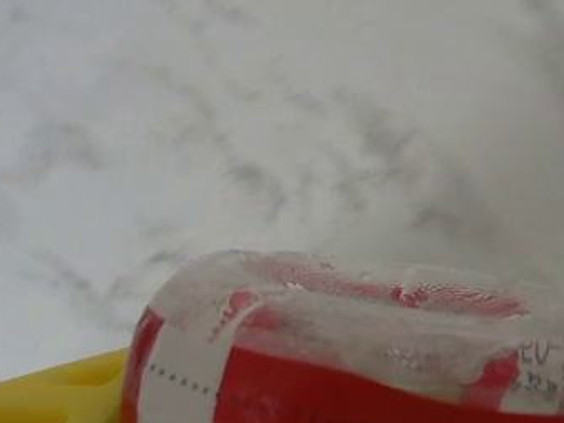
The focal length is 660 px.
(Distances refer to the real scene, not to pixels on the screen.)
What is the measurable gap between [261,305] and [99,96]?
0.192 m

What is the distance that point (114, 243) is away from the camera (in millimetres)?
232

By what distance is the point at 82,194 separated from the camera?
0.231 meters

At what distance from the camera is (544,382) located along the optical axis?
5.4 cm

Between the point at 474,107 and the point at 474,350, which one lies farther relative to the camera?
the point at 474,107

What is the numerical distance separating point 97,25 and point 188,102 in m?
0.041

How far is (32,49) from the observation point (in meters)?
0.234

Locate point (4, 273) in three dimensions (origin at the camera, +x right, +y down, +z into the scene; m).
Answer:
(-0.086, 0.019, 0.221)

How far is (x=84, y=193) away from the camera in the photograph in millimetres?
232

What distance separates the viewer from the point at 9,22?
233mm

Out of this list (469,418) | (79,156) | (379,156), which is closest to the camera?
(469,418)

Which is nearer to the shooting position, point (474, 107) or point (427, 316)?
point (427, 316)

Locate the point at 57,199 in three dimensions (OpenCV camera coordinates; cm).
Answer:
(-7.3, -0.4, 22.9)

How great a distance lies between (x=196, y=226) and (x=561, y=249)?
0.539 ft

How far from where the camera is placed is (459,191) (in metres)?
0.276

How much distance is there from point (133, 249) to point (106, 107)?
0.051 meters

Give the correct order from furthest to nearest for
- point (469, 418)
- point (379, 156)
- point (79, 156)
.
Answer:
point (379, 156) → point (79, 156) → point (469, 418)

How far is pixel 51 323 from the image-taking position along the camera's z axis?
22.2 centimetres

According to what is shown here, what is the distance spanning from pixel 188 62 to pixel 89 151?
4.9cm

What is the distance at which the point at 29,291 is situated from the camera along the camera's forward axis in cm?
22.2

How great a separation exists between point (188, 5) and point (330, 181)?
87mm

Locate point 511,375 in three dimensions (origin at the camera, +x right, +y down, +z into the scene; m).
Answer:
(0.019, 0.014, 0.054)

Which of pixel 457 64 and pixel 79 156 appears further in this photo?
pixel 457 64
